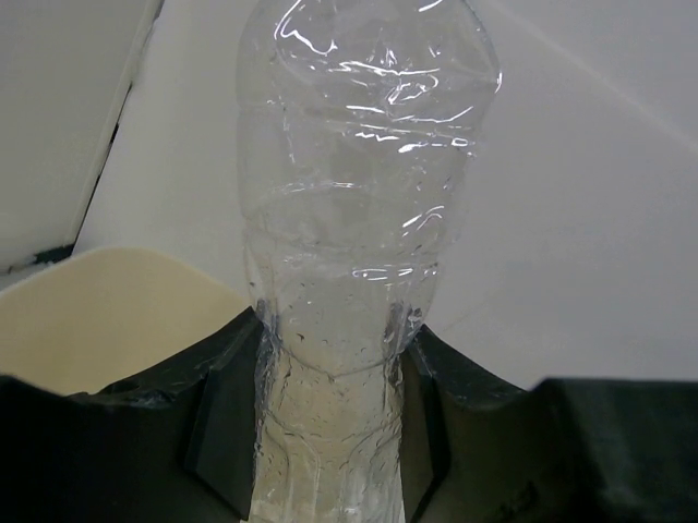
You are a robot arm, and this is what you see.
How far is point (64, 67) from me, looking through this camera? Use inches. about 17.2 inches
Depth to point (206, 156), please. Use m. about 0.538 meters
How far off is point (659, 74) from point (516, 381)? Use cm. about 35.2 centimeters
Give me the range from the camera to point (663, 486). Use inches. about 1.1 inches
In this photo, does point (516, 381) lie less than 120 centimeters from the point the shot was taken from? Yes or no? yes
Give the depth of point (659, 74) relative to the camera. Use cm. about 37.9 centimeters
